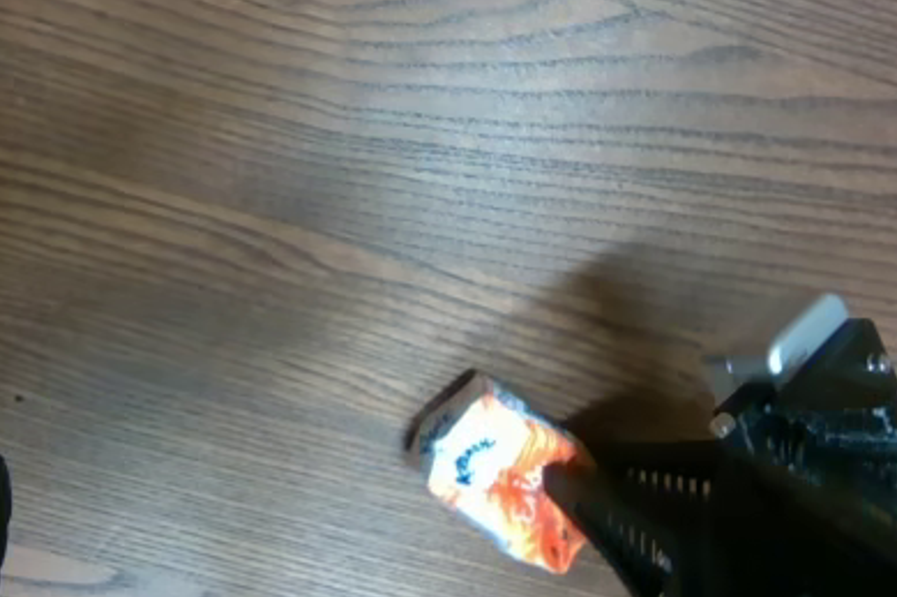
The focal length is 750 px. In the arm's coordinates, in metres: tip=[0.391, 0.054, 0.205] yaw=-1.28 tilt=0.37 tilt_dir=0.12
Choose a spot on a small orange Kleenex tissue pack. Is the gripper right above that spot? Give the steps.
Small orange Kleenex tissue pack: at (487, 446)
Where the gripper would land: (313, 255)
Error right in the picture ≈ 0.068 m
Error up in the picture ≈ -0.073 m
Picture right, in the arm's axes = (cos(yaw), sin(yaw)) = (cos(-1.28), sin(-1.28)) = (0.287, -0.958)
Picture up, in the arm's axes = (-sin(yaw), cos(yaw)) = (0.958, 0.287)
Move = error right · picture right + error up · picture up = 0.068 · (0.287, -0.958) + (-0.073) · (0.958, 0.287) = (-0.050, -0.086) m
Target = tip + move = (0.391, 0.054) + (-0.050, -0.086) = (0.341, -0.032) m
Length of the move = √((-0.050)² + (-0.086)²) = 0.099 m
Lined up (within 0.02 m)? 0.099 ≥ 0.02, so no
